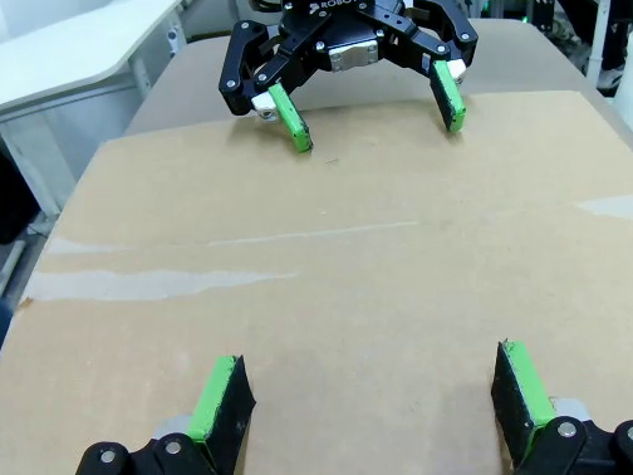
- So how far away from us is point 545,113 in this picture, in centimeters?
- About 26.4 cm from the camera.
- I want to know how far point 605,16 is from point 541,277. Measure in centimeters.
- The distance is about 175.9 cm.
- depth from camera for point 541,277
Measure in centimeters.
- It's about 17.4 cm away.
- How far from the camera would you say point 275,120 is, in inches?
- Depth: 11.4 in.
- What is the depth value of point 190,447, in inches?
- Around 3.6 in.
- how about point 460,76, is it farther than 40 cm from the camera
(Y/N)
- N
